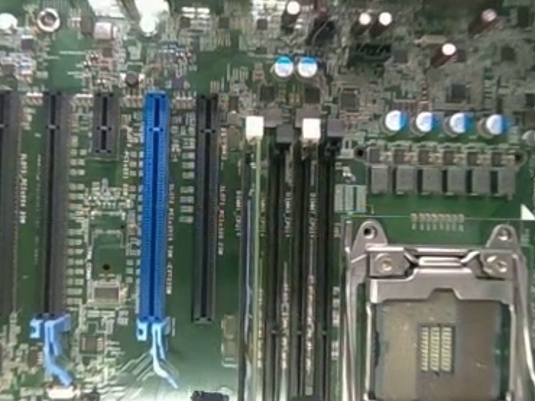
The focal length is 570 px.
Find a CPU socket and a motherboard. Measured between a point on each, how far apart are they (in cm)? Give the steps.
CPU socket: pixel (440, 381), depth ≈ 23.4 cm
Motherboard: pixel (263, 200), depth ≈ 23.6 cm
Offset in the image plane ≈ 10.4 cm
Depth offset = 23.6 − 23.4 = 0.2 cm
Distance = √(offset in the image plane² + depth offset²) = √(10.4² + 0.2²) = 10.4 cm
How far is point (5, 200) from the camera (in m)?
0.232
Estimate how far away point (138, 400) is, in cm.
23.4
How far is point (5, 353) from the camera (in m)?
0.234
